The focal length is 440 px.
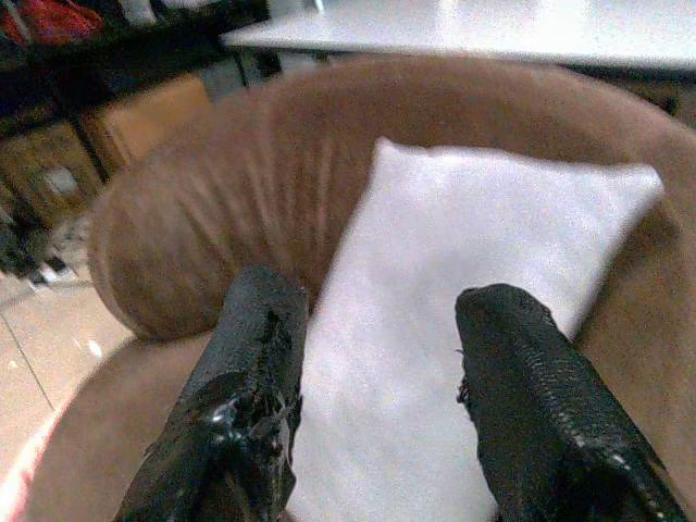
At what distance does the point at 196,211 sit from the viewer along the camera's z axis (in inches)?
26.22

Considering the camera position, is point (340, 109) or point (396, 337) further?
point (340, 109)

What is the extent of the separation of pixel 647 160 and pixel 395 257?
0.737ft

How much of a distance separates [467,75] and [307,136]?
230 mm

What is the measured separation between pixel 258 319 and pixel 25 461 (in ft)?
2.712

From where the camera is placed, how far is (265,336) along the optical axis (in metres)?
0.070

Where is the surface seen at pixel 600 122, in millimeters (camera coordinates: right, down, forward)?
(234, -125, 404)

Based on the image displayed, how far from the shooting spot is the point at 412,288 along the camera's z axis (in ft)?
1.262

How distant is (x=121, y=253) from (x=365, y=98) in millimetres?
420

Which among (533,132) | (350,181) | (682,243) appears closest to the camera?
(682,243)

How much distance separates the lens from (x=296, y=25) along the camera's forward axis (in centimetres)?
97.9

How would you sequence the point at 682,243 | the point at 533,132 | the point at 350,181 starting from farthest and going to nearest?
the point at 350,181, the point at 533,132, the point at 682,243

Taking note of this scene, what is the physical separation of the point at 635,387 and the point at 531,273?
97mm

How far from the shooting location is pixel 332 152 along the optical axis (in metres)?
0.603

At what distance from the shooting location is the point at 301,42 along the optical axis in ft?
2.745

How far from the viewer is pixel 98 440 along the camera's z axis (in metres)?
0.576

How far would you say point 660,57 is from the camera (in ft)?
1.493

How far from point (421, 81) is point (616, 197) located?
1.015 ft

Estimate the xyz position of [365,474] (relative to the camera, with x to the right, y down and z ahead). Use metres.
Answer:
(0.016, 0.184, 0.374)

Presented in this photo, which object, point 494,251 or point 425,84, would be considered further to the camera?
point 425,84

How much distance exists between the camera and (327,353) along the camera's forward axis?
42.5 centimetres

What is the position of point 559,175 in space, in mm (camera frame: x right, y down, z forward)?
(160, -62, 331)

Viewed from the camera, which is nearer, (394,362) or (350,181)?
(394,362)
